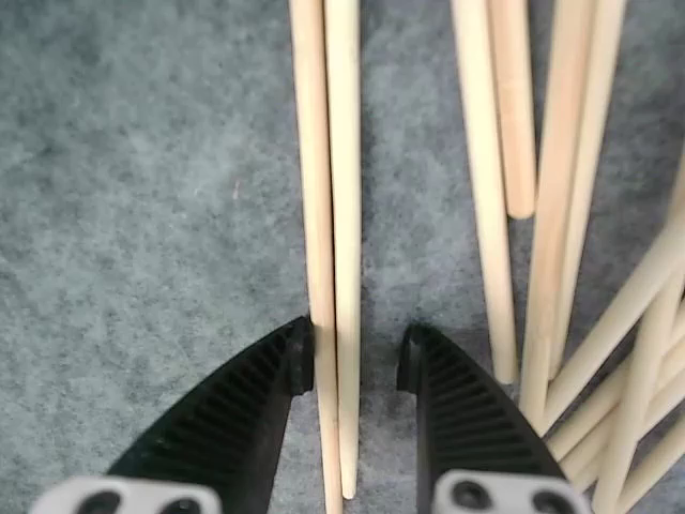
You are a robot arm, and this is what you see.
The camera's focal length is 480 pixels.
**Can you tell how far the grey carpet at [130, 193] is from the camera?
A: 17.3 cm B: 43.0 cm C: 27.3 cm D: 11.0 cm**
D

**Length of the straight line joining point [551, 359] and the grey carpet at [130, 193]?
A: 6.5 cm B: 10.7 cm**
B

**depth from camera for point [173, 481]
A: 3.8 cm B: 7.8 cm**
B

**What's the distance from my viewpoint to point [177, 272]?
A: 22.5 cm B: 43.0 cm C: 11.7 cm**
C

